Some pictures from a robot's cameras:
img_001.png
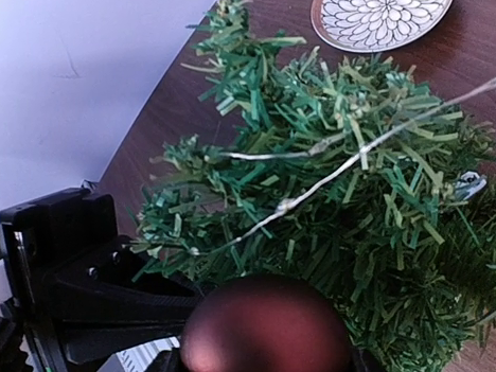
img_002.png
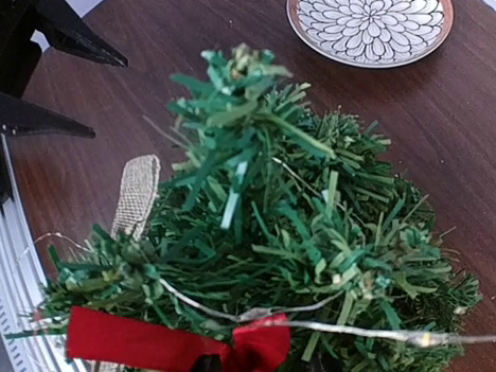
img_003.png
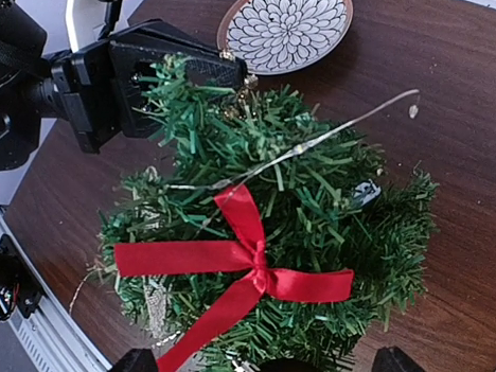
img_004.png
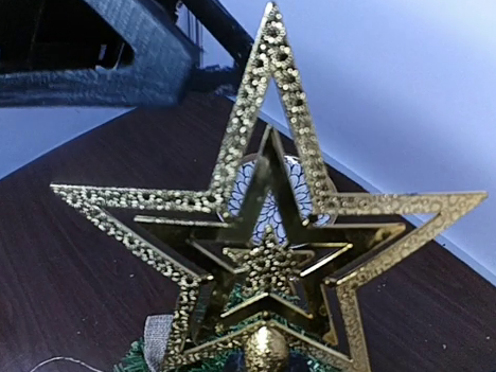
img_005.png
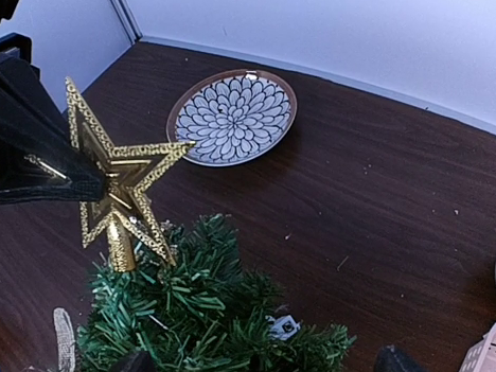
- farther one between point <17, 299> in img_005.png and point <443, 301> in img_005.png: point <17, 299> in img_005.png
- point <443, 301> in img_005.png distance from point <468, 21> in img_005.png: 14.4 inches
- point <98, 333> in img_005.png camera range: 6.4 inches
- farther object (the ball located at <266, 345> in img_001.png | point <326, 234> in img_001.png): point <326, 234> in img_001.png
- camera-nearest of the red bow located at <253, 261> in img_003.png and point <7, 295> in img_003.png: the red bow located at <253, 261> in img_003.png
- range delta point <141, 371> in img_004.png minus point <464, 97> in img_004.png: -8.5 inches
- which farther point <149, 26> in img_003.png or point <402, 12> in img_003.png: point <402, 12> in img_003.png
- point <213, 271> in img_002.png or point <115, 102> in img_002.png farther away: point <115, 102> in img_002.png
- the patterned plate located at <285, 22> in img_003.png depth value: 20.0 inches
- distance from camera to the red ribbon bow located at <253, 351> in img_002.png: 3.2 inches
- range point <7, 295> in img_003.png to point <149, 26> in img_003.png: 24.6 inches
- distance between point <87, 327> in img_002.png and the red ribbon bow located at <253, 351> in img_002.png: 1.5 inches
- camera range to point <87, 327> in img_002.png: 2.6 inches
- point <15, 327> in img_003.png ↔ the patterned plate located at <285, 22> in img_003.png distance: 27.6 inches
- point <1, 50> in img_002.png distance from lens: 6.8 inches
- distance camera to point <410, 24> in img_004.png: 18.0 inches
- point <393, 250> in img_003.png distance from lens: 6.8 inches
